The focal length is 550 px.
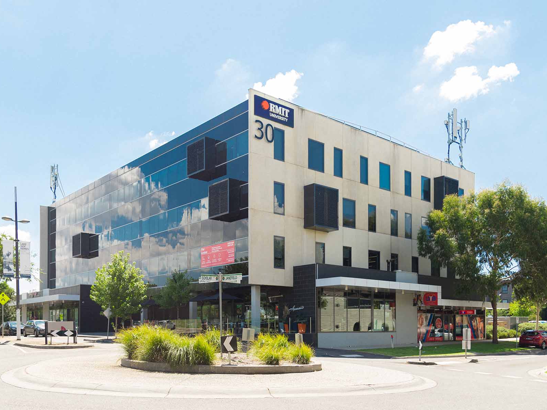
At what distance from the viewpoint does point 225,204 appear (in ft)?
117

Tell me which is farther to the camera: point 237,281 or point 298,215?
point 298,215

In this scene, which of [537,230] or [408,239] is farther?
[408,239]

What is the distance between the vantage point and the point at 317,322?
34.5 m

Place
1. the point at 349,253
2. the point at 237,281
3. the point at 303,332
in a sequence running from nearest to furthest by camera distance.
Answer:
1. the point at 237,281
2. the point at 303,332
3. the point at 349,253

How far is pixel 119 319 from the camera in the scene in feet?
167

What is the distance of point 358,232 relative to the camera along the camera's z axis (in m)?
41.3

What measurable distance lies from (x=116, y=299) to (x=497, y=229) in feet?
93.1

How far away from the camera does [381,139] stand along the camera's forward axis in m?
44.4

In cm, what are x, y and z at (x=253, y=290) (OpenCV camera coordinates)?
(-130, 555, 3581)

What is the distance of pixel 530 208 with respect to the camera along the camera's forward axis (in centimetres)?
3828

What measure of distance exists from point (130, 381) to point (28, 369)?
525 cm

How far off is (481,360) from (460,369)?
264 inches

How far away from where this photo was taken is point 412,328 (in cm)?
4179

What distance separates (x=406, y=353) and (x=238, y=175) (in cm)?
1541

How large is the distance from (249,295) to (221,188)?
7.68 m

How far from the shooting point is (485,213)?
129ft

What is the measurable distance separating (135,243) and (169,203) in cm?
728

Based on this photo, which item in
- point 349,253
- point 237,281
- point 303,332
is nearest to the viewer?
point 237,281

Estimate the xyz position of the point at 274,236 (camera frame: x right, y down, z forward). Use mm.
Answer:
(61, 2107, 36286)

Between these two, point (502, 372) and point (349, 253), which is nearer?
point (502, 372)

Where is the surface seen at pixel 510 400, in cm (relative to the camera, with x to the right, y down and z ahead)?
(575, 475, 1324)

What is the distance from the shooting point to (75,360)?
21.8 m
